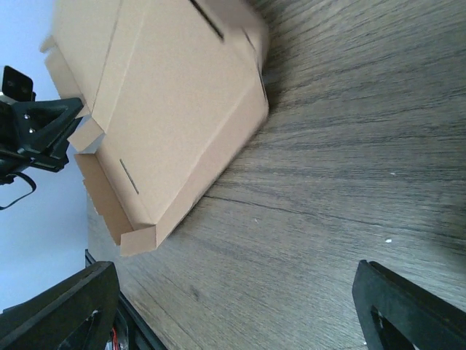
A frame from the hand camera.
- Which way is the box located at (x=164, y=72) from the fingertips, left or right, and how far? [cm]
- Left 6.1 cm.
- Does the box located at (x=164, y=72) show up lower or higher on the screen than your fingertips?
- Higher.
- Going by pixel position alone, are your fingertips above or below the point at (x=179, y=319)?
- Above.
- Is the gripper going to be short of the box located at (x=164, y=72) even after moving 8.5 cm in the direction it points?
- Yes.
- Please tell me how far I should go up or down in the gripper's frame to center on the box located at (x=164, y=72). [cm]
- Up 4.8 cm.
